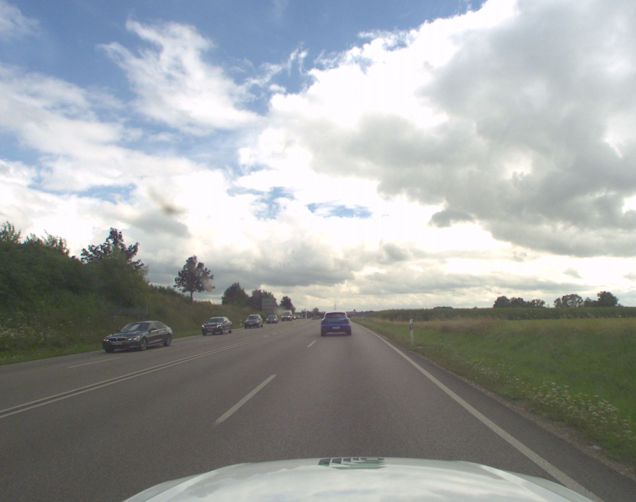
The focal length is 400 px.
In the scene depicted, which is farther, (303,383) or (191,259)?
(191,259)

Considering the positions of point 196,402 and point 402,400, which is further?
point 196,402

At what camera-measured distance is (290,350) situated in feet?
51.2

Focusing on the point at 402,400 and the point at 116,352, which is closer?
the point at 402,400

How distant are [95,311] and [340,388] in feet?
95.1

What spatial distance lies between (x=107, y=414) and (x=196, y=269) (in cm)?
5405

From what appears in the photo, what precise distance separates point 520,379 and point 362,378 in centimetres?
313

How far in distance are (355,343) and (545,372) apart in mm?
9799

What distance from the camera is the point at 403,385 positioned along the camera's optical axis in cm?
740

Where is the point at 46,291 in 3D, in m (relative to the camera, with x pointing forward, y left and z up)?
(29.55, 18.88, -2.92)

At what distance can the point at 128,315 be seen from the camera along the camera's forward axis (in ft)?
99.7

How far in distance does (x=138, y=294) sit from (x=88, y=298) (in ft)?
16.7

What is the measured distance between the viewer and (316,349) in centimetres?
1544

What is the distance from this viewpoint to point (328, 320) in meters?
23.9

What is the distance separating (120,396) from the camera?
7.71 metres

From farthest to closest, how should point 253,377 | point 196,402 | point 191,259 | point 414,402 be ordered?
point 191,259 > point 253,377 > point 196,402 > point 414,402

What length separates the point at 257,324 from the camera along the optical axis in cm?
5056

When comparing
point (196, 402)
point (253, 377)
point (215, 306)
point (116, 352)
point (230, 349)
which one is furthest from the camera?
point (215, 306)

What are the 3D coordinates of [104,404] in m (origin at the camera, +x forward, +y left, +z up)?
(7.11, 3.75, -2.69)

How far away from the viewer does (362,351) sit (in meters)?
13.9

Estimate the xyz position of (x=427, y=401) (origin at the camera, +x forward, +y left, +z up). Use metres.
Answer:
(6.06, -1.76, -2.36)

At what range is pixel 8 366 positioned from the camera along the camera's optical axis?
1523 cm

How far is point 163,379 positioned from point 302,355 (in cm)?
480
